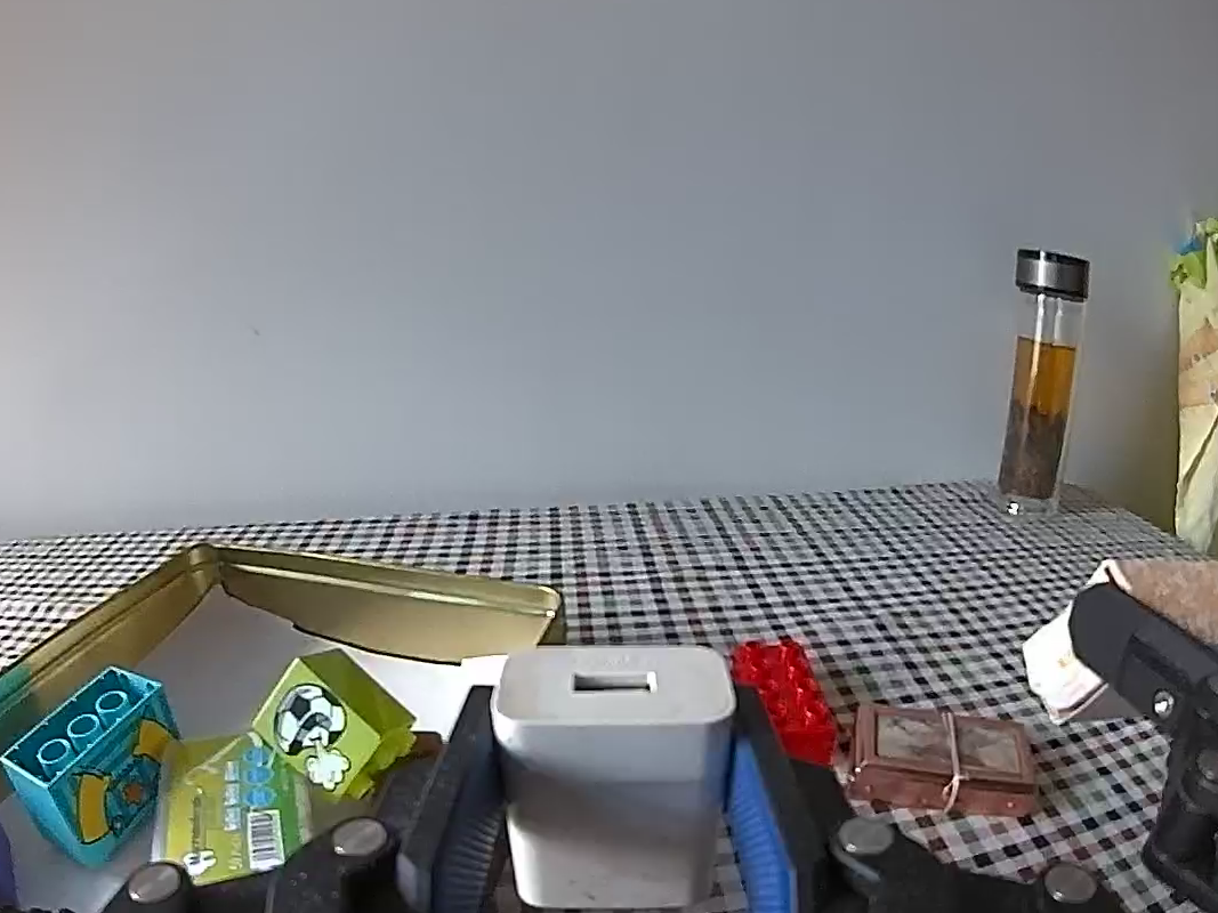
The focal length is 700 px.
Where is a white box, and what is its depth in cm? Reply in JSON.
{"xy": [609, 738], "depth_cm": 10.1}
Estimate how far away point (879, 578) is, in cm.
39.7
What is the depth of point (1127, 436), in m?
0.57
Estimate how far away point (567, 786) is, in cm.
10.5
